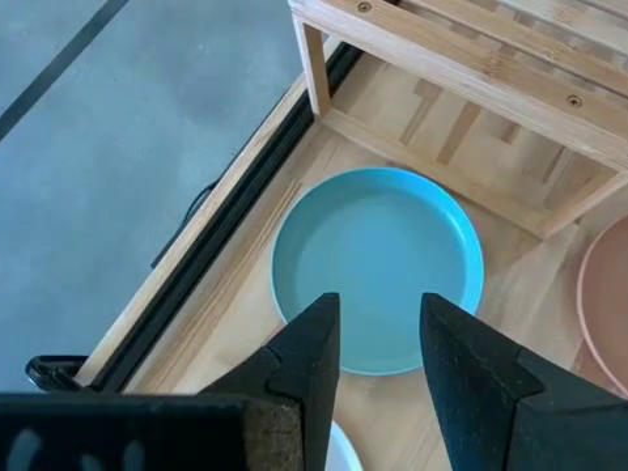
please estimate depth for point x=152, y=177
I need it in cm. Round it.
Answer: 145 centimetres.
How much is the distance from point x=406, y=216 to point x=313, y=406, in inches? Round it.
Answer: 14 inches.
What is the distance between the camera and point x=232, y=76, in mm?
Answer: 1534 millimetres.
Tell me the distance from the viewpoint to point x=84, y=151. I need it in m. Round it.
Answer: 1.51 metres.
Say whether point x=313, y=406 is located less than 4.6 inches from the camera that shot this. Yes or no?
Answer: Yes.
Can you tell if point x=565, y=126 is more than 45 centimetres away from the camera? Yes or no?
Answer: No.
